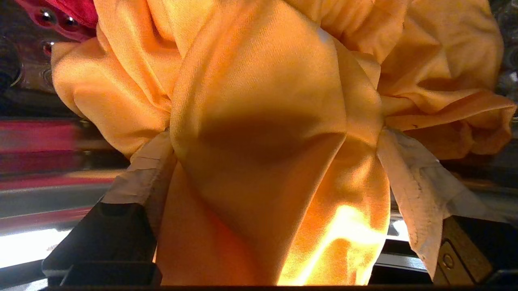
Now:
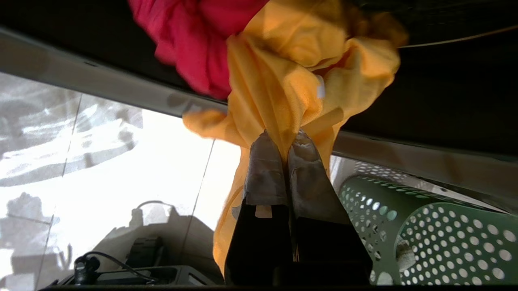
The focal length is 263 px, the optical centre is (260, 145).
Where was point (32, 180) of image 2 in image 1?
out of view
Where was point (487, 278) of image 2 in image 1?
out of view
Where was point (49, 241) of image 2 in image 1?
out of view
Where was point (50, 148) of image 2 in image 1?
out of view
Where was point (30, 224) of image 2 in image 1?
out of view
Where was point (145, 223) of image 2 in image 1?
out of view
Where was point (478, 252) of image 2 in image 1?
out of view
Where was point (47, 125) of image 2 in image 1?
out of view
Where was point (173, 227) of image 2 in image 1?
out of view
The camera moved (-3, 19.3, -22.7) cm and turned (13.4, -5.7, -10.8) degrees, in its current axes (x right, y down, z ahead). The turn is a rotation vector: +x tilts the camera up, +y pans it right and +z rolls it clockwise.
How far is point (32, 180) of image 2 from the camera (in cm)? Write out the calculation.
Same point in image 1: out of view, so can't triangulate
Depth ~ 64.4 cm
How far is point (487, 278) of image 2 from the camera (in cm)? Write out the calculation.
Same point in image 1: out of view, so can't triangulate
Depth ~ 52.4 cm
